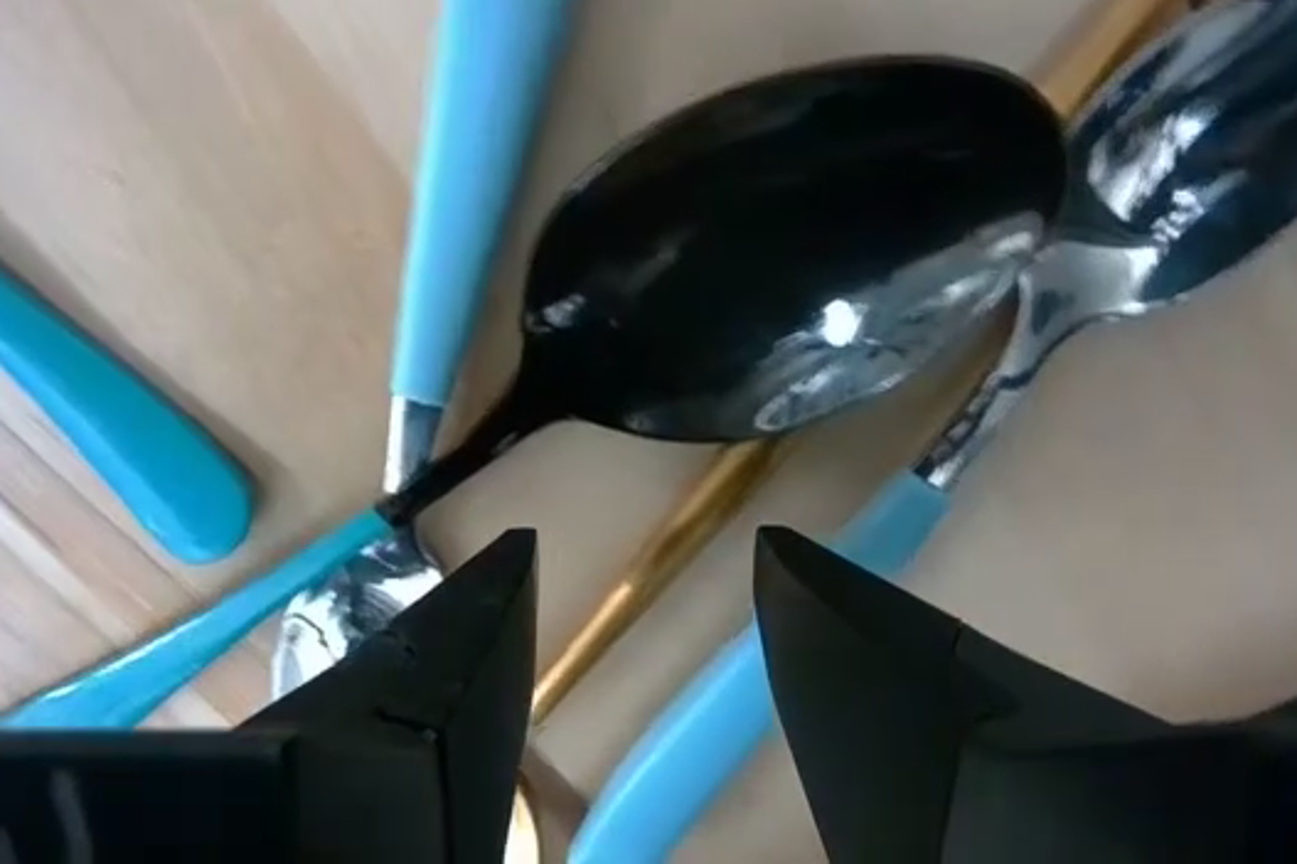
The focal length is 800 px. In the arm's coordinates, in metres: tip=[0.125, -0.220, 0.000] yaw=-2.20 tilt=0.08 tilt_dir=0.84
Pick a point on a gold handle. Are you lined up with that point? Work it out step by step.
Gold handle: pixel (687, 532)
Spot straight below the gripper: (654, 520)
Error right in the image ≈ 0.005 m
Error up in the image ≈ -0.002 m
Image right, in the arm's axes = (cos(yaw), sin(yaw)) = (cos(-2.20), sin(-2.20)) = (-0.589, -0.808)
Image up, in the arm's axes = (-sin(yaw), cos(yaw)) = (0.808, -0.589)
Move = error right × image right + error up × image up = 0.005 × (-0.589, -0.808) + (-0.002) × (0.808, -0.589) = (-0.005, -0.003) m
Target = tip + move = (0.125, -0.220) + (-0.005, -0.003) = (0.120, -0.223) m
Length of the move = √((-0.005)² + (-0.003)²) = 0.006 m
Lined up (within 0.02 m)? 0.006 < 0.02, so yes
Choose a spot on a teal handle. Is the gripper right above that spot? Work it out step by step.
Teal handle: pixel (252, 592)
Spot straight below the gripper: (654, 520)
Error right in the image ≈ -0.064 m
Error up in the image ≈ -0.013 m
Image right, in the arm's axes = (cos(yaw), sin(yaw)) = (cos(-2.20), sin(-2.20)) = (-0.589, -0.808)
Image up, in the arm's axes = (-sin(yaw), cos(yaw)) = (0.808, -0.589)
Move = error right × image right + error up × image up = -0.064 × (-0.589, -0.808) + (-0.013) × (0.808, -0.589) = (0.027, 0.059) m
Target = tip + move = (0.125, -0.220) + (0.027, 0.059) = (0.152, -0.161) m
Length of the move = √(0.027² + 0.059²) = 0.065 m
Lined up (within 0.02 m)? 0.065 ≥ 0.02, so no
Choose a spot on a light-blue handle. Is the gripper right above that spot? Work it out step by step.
Light-blue handle: pixel (892, 525)
Spot straight below the gripper: (654, 520)
Error right in the image ≈ 0.035 m
Error up in the image ≈ 0.002 m
Image right, in the arm's axes = (cos(yaw), sin(yaw)) = (cos(-2.20), sin(-2.20)) = (-0.589, -0.808)
Image up, in the arm's axes = (-sin(yaw), cos(yaw)) = (0.808, -0.589)
Move = error right × image right + error up × image up = 0.035 × (-0.589, -0.808) + 0.002 × (0.808, -0.589) = (-0.019, -0.029) m
Target = tip + move = (0.125, -0.220) + (-0.019, -0.029) = (0.106, -0.249) m
Length of the move = √((-0.019)² + (-0.029)²) = 0.035 m
Lined up (within 0.02 m)? 0.035 ≥ 0.02, so no
